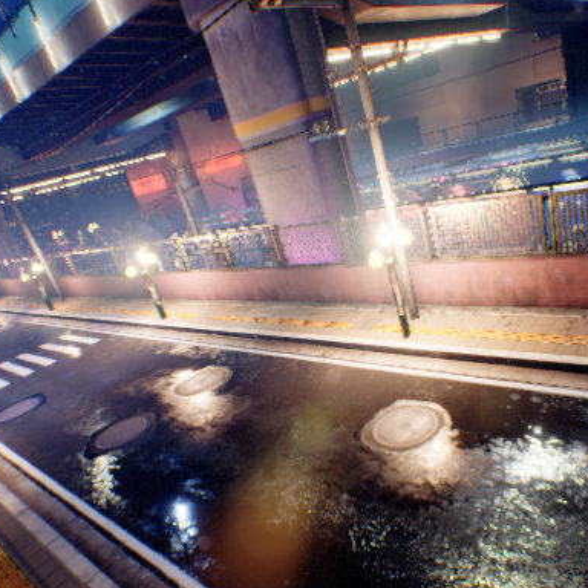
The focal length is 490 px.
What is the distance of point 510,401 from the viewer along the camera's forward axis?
7.11 meters

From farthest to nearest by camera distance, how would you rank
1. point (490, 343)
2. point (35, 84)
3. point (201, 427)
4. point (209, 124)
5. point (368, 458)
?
1. point (209, 124)
2. point (35, 84)
3. point (201, 427)
4. point (490, 343)
5. point (368, 458)

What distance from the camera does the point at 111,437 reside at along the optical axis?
10.3 m

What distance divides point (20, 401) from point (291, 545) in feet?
36.8

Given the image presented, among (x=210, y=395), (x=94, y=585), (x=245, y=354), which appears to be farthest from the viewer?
(x=245, y=354)

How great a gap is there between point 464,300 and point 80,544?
8.38 m

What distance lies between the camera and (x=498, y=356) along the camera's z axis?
8.12 meters

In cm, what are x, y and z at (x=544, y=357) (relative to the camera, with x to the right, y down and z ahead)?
(415, 106, 761)

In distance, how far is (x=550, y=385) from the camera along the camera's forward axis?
23.6ft

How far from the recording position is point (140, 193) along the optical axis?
55577mm

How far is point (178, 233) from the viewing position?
37.6 meters

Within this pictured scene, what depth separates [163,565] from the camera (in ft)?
20.4

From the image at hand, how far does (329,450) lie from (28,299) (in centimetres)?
2877

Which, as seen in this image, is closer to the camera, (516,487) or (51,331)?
(516,487)

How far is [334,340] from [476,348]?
3.40 metres

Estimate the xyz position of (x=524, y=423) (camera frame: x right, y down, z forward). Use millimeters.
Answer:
(3314, 1864, 6539)

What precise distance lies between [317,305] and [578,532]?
31.5 feet

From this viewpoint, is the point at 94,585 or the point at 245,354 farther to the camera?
the point at 245,354

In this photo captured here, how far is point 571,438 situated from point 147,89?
24.7 metres

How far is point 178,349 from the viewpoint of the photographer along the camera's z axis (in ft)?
47.3

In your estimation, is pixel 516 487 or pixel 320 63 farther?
pixel 320 63

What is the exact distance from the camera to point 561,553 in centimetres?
446

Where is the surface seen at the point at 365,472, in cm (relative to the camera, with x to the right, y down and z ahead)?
(103, 255, 666)
